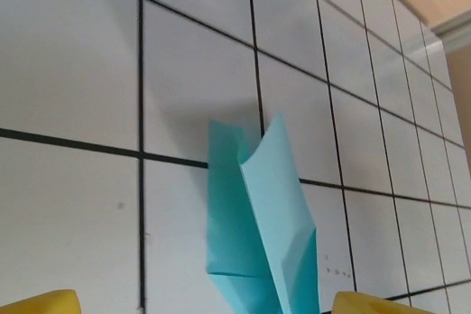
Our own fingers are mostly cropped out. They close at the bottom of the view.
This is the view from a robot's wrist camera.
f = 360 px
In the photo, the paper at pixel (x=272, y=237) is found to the right of the gripper.
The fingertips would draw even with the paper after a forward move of ten centimetres.
